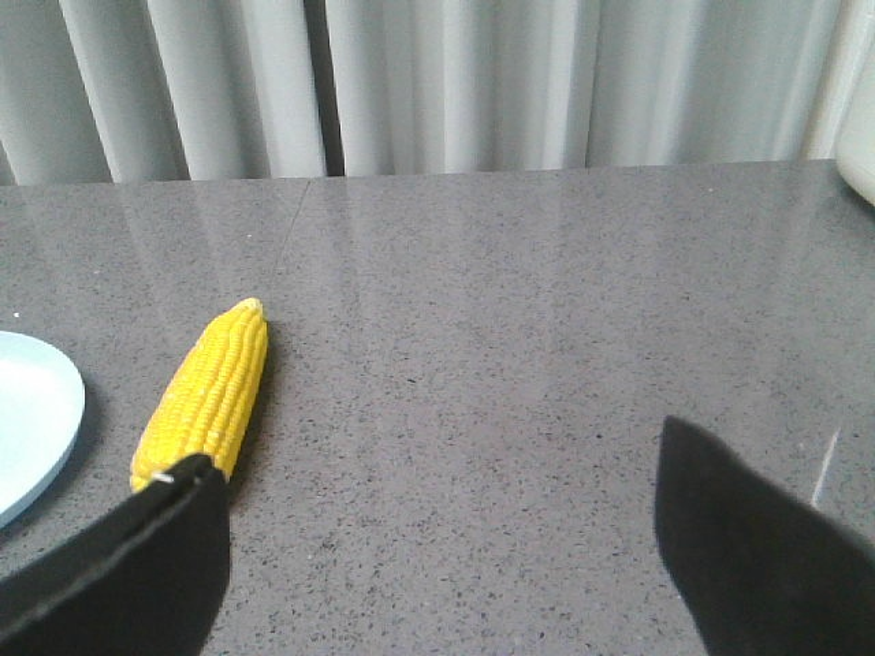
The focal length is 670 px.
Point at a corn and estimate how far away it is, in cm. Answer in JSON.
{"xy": [205, 409], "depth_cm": 36.5}
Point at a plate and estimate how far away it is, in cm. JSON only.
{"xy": [41, 383], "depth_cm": 44.1}
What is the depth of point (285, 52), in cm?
67.9
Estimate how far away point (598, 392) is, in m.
0.433
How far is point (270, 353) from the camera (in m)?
0.480
